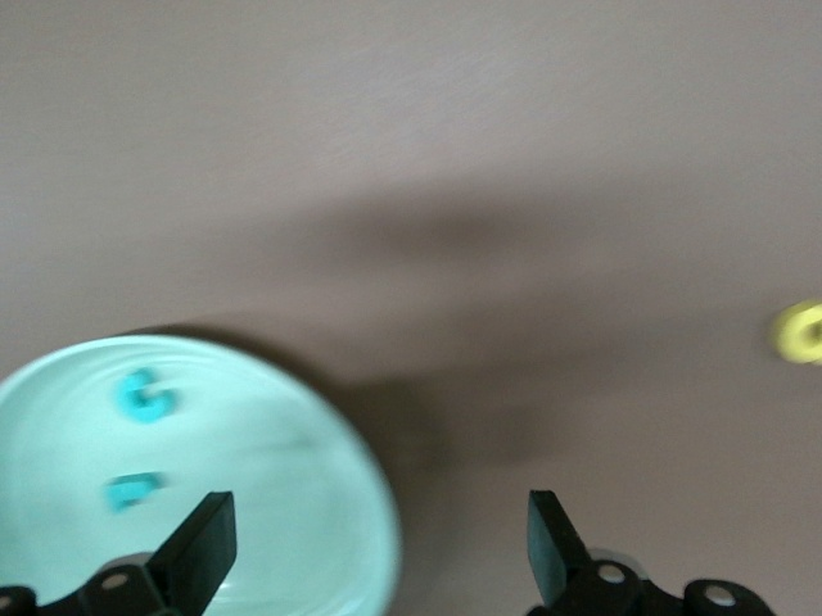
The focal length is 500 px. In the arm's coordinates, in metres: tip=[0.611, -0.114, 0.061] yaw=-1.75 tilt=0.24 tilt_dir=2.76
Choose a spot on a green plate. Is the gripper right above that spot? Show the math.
Green plate: at (281, 449)
Going straight down, the gripper lands at: (399, 401)
Error right in the image ≈ -0.055 m
Error up in the image ≈ -0.021 m
Image right, in the arm's axes = (cos(yaw), sin(yaw)) = (cos(-1.75), sin(-1.75)) = (-0.178, -0.984)
Image up, in the arm's axes = (-sin(yaw), cos(yaw)) = (0.984, -0.178)
Move = error right × image right + error up × image up = -0.055 × (-0.178, -0.984) + (-0.021) × (0.984, -0.178) = (-0.011, 0.058) m
Goal = tip + move = (0.611, -0.114) + (-0.011, 0.058) = (0.600, -0.056) m
Distance to move = √((-0.011)² + 0.058²) = 0.059 m
Lined up (within 0.02 m)? 0.059 ≥ 0.02, so no
